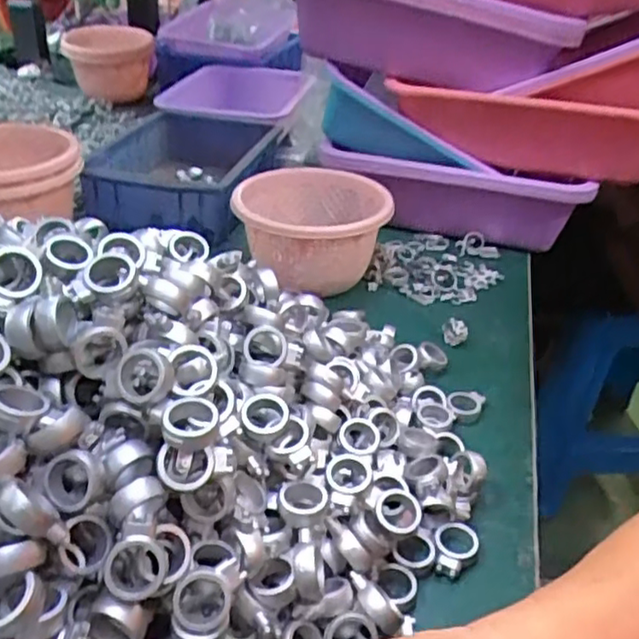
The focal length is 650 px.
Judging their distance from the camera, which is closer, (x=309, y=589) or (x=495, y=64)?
(x=309, y=589)

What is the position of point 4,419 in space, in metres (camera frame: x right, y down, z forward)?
(-0.135, 0.043, 0.280)

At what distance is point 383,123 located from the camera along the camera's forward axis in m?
0.678

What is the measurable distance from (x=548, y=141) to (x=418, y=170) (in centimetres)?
12.9

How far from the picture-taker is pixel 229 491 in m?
0.314

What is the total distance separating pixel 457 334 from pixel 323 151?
0.299m

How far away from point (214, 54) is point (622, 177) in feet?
2.158

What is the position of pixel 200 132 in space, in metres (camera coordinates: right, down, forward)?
(-0.160, -0.250, 0.876)

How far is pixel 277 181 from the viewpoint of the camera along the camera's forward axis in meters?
0.644

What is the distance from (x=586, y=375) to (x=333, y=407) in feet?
2.584

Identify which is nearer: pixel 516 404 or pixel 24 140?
pixel 516 404

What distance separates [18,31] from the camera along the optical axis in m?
1.388

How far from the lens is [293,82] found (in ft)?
3.320

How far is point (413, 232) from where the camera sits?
723 mm

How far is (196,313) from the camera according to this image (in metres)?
0.363

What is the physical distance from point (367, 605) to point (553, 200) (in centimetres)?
44.5

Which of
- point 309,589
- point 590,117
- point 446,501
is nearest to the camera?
point 309,589

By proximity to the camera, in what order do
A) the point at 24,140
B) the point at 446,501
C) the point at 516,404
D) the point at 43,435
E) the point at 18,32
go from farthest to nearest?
the point at 18,32 > the point at 24,140 > the point at 516,404 > the point at 446,501 > the point at 43,435

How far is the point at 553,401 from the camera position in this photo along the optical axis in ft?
3.544

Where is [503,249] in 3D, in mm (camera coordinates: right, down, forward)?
(196, -75, 694)

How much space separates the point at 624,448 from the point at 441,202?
2.505ft

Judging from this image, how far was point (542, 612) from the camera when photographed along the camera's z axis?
276 millimetres

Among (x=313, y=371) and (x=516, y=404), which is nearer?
(x=313, y=371)
